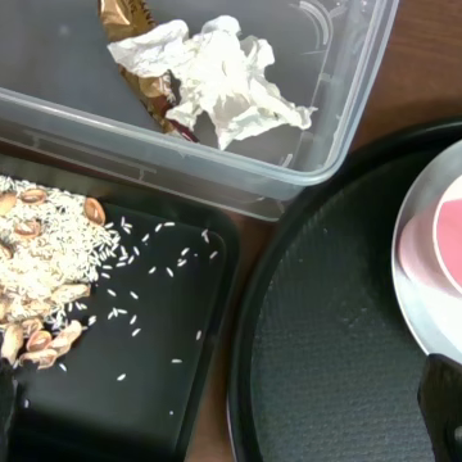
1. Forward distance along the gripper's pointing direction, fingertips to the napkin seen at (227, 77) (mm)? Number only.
214
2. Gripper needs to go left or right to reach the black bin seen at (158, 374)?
left
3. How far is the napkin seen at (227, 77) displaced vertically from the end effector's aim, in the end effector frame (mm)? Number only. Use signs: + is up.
43
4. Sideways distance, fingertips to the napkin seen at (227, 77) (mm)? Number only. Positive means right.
4
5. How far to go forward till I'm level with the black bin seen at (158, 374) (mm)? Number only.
141
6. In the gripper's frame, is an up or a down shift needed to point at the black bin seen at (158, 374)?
down
